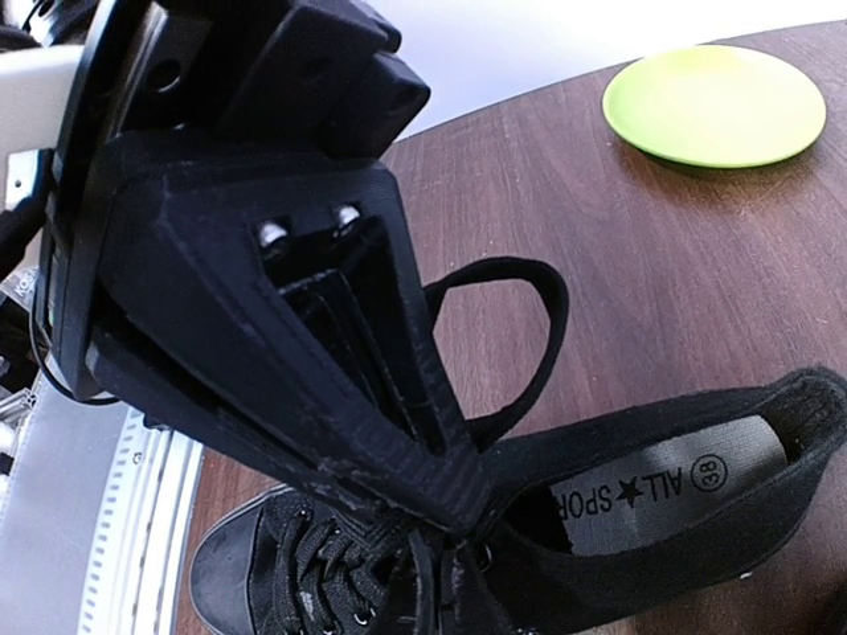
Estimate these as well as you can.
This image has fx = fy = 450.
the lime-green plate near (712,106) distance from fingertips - 30.4 cm.
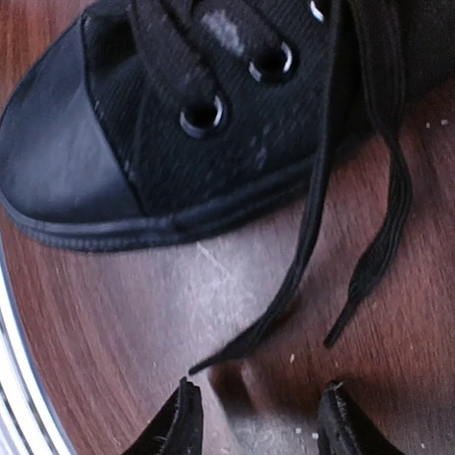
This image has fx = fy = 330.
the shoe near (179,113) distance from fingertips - 8.4 cm.
